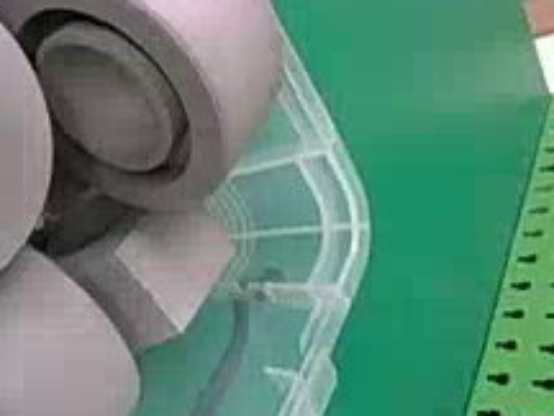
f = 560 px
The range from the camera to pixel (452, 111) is 73.2 cm.
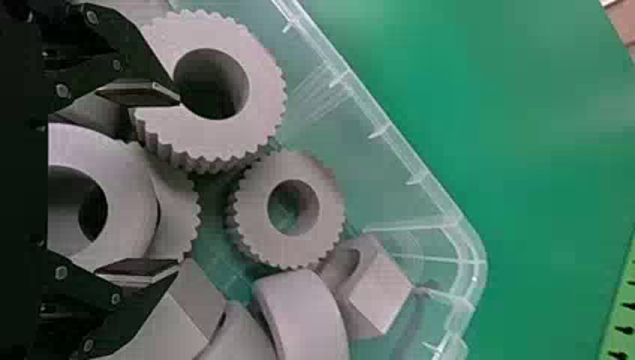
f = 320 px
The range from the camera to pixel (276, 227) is 33.5 cm.
